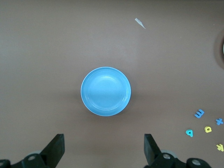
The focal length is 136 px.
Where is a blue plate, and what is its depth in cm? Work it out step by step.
Location: (105, 91)
Edges: (80, 91), (130, 91)
Span in pixels = 130 - 80 = 50 px
True span: about 19.7 cm
Distance from the camera = focal length * true span / span in pixels = 136 * 19.7 / 50 = 53.6 cm
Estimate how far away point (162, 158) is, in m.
0.102
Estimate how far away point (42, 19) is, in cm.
51.6
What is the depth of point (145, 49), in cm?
54.1
